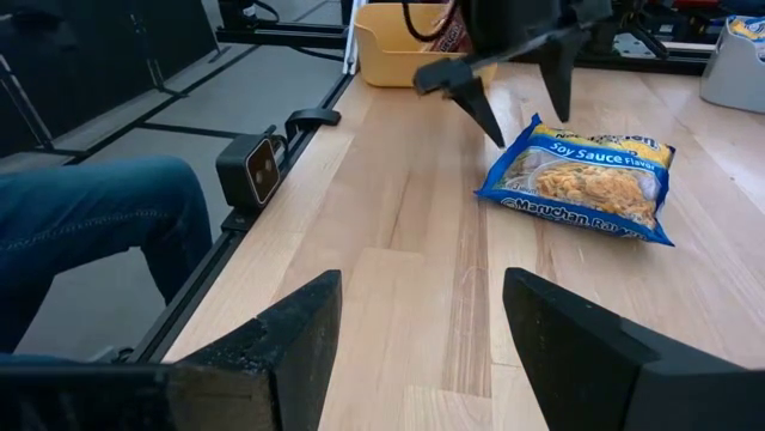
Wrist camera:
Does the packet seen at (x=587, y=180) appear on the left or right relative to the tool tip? right
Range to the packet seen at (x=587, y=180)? 29.1 centimetres
